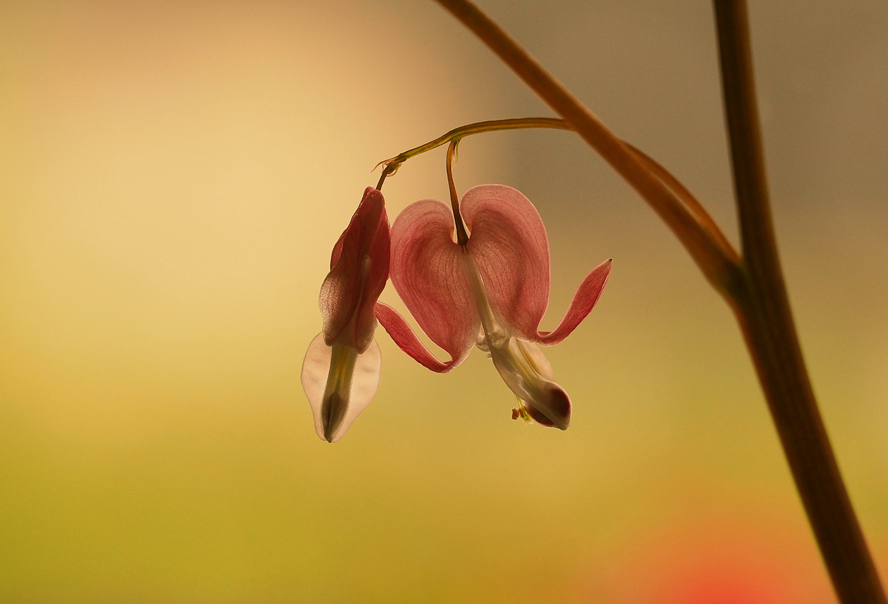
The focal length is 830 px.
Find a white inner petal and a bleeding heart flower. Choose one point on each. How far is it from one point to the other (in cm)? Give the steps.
White inner petal: at (513, 351), depth ≈ 9.9 cm
Bleeding heart flower: at (348, 323), depth ≈ 9.2 cm
Difference in the image plane ≈ 1.9 cm
Depth difference = 9.9 - 9.2 = 0.7 cm
Distance = sqrt(difference in the image plane^2 + depth difference^2) = sqrt(1.9^2 + 0.7^2) = 2.0 cm
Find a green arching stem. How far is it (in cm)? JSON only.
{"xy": [680, 205], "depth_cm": 8.9}
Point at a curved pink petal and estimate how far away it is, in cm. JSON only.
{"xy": [432, 277], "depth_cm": 10.2}
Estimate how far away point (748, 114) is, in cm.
9.1
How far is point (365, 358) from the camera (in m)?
0.094
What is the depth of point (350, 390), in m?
0.093
